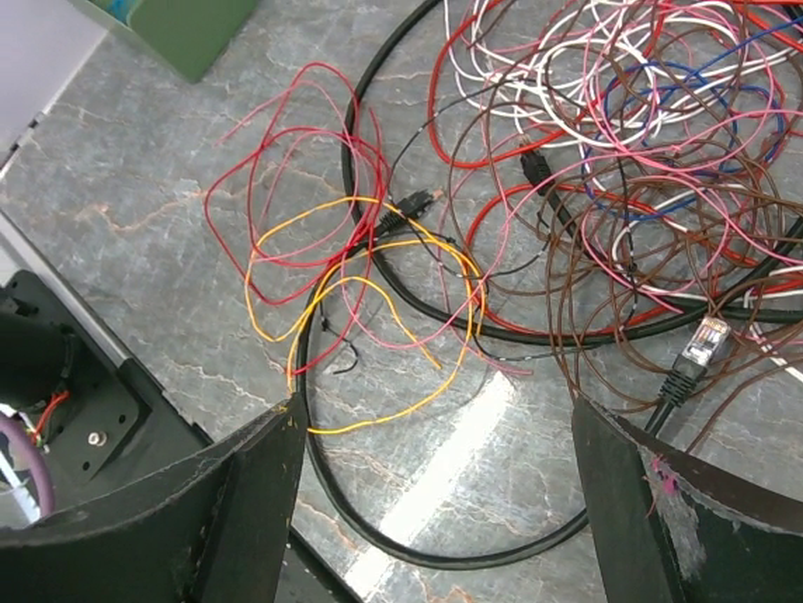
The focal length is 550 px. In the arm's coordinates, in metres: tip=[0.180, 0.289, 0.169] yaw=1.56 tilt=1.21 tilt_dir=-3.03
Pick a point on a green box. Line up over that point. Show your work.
Green box: at (186, 33)
Spot straight below the gripper: (538, 465)
Error right in the picture: about -0.247 m
Error up in the picture: about 0.335 m
Picture right, in the arm's axes = (cos(yaw), sin(yaw)) = (cos(1.56), sin(1.56)) = (0.011, 1.000)
Picture up, in the arm's axes = (-sin(yaw), cos(yaw)) = (-1.000, 0.011)
Move = error right * picture right + error up * picture up = -0.247 * (0.011, 1.000) + 0.335 * (-1.000, 0.011) = (-0.338, -0.243) m
Goal = tip + move = (0.180, 0.289) + (-0.338, -0.243) = (-0.158, 0.046) m
Length of the move = sqrt((-0.338)^2 + (-0.243)^2) = 0.416 m
Lined up before the move (within 0.02 m)? 0.416 >= 0.02, so no
